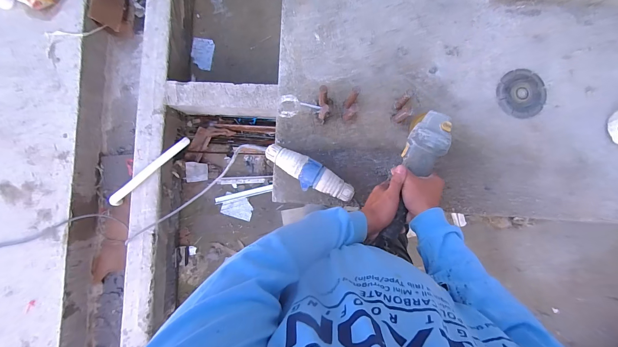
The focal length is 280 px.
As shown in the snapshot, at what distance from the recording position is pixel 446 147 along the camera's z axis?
0.51m

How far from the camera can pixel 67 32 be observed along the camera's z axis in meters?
1.24

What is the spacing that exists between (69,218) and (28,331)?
0.49 metres

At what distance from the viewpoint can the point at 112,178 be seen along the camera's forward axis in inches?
54.07

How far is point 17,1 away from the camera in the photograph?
1210mm

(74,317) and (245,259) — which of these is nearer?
(245,259)

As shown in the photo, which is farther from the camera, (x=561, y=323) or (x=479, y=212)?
(x=561, y=323)

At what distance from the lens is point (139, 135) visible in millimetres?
1186

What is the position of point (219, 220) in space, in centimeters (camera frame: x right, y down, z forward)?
(-43.3, 22.4, 136.1)

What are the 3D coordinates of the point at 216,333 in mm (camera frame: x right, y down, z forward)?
(-68, 119, 209)

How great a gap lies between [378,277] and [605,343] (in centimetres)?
169.0

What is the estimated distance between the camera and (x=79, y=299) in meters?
1.29

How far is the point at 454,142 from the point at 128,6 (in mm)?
1606

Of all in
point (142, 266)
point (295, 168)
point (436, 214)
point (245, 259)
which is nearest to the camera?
point (245, 259)

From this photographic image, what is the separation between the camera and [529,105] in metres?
0.61

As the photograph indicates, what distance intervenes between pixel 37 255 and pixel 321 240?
145.2 centimetres

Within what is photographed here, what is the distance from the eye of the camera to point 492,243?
129.4 cm

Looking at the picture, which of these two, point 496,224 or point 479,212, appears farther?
point 496,224

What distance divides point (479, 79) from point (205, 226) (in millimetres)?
1239

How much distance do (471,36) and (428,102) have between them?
168 mm

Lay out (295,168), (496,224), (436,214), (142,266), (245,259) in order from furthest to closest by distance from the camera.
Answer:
(496,224)
(142,266)
(295,168)
(436,214)
(245,259)

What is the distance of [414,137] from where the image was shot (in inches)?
20.58

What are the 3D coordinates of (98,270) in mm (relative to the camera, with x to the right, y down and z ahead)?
(-1019, 469, 1369)
